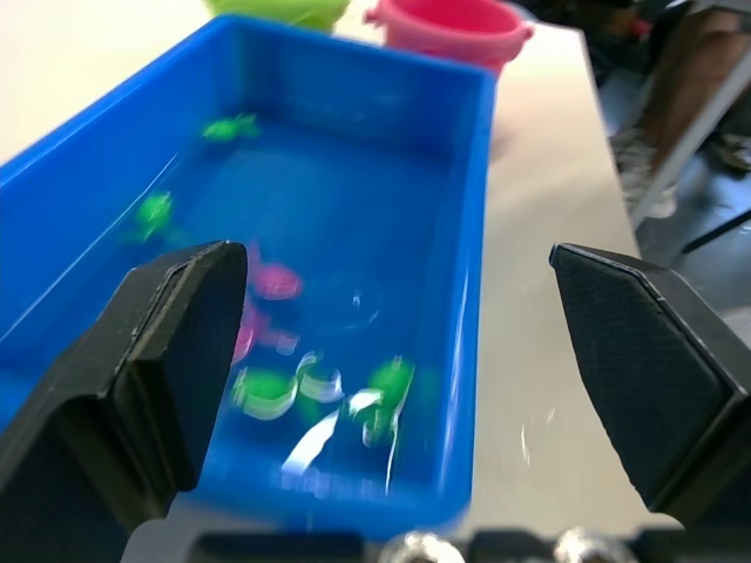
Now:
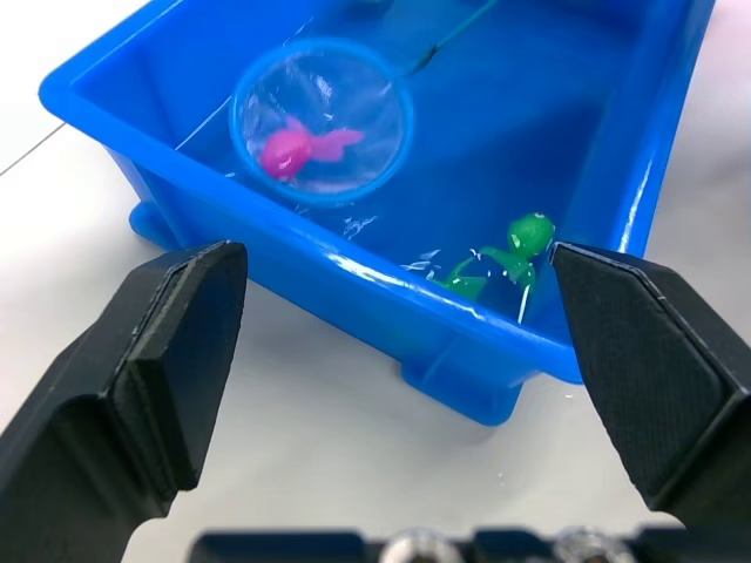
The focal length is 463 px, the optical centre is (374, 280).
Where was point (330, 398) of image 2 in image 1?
hidden
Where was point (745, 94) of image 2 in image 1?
[516, 200]
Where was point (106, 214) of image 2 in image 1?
out of view
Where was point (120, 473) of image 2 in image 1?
on the gripper
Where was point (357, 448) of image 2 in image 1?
out of view
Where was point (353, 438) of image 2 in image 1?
out of view
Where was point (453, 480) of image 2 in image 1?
out of view
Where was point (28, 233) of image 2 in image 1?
out of view
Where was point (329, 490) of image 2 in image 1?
out of view
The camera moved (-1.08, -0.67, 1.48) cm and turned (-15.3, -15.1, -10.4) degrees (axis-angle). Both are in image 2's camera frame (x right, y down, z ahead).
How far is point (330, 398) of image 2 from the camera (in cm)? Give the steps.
In image 1: hidden, so can't triangulate
Estimated depth ≈ 18.1 cm
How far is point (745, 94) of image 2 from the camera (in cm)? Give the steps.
In image 1: (516, 200)
Lens distortion: too large to triangulate
Estimated depth ≈ 26.8 cm
